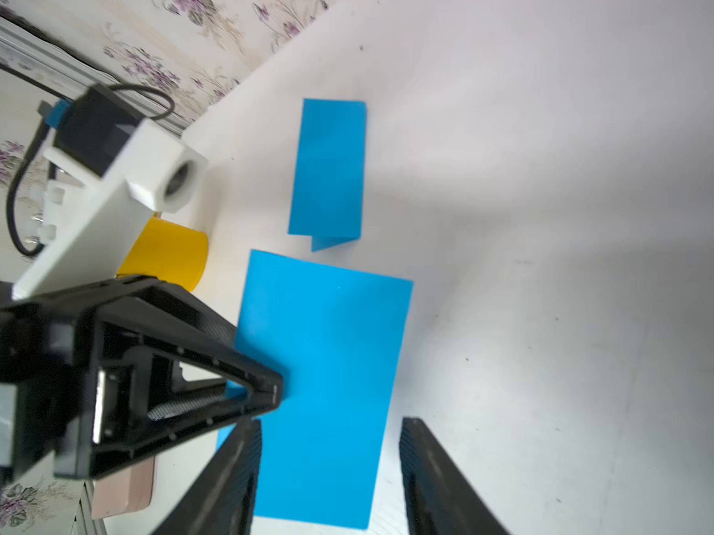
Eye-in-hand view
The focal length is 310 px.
**Fill the blank with right or left so the sentence is correct for the camera view: 'The gripper is not to the ___ of the glossy yellow cup.'
[A] left
[B] right**
A

**Suppose the left side of the image were blacked out. Would the glossy yellow cup be hidden?
[A] no
[B] yes**
B

